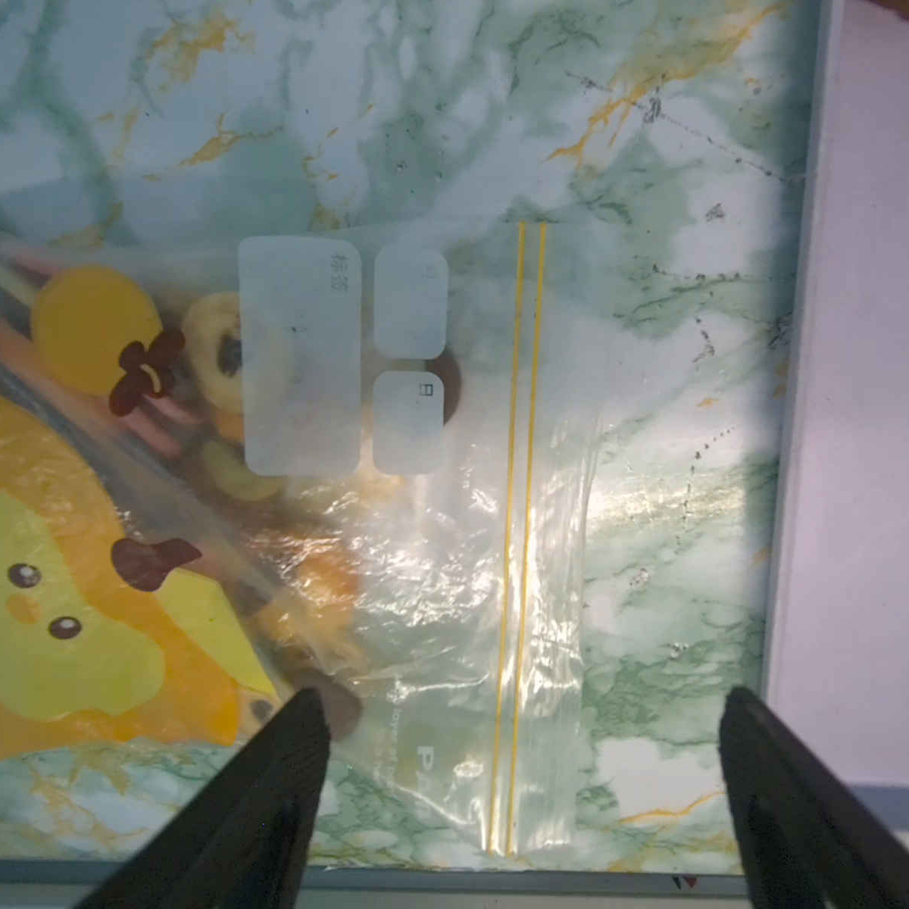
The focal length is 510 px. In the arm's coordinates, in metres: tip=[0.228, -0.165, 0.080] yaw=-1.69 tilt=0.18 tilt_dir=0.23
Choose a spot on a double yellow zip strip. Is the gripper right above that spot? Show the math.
Double yellow zip strip: pixel (501, 844)
Going straight down, the gripper lands at: (526, 524)
Error right in the image ≈ -0.011 m
Error up in the image ≈ -0.142 m
Image right, in the arm's axes = (cos(yaw), sin(yaw)) = (cos(-1.69), sin(-1.69)) = (-0.119, -0.993)
Image up, in the arm's axes = (-sin(yaw), cos(yaw)) = (0.993, -0.119)
Move = error right × image right + error up × image up = -0.011 × (-0.119, -0.993) + (-0.142) × (0.993, -0.119) = (-0.140, 0.028) m
New position = tip + move = (0.228, -0.165) + (-0.140, 0.028) = (0.088, -0.137) m
Length of the move = √((-0.140)² + 0.028²) = 0.143 m
Lined up (within 0.02 m)? 0.143 ≥ 0.02, so no
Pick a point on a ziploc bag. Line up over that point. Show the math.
Ziploc bag: pixel (294, 547)
Going straight down, the gripper lands at: (526, 524)
Error right in the image ≈ -0.078 m
Error up in the image ≈ -0.008 m
Image right, in the arm's axes = (cos(yaw), sin(yaw)) = (cos(-1.69), sin(-1.69)) = (-0.119, -0.993)
Image up, in the arm's axes = (-sin(yaw), cos(yaw)) = (0.993, -0.119)
Move = error right × image right + error up × image up = -0.078 × (-0.119, -0.993) + (-0.008) × (0.993, -0.119) = (0.001, 0.078) m
New position = tip + move = (0.228, -0.165) + (0.001, 0.078) = (0.229, -0.087) m
Length of the move = √(0.001² + 0.078²) = 0.078 m
Already lined up (within 0.02 m)? 0.078 ≥ 0.02, so no
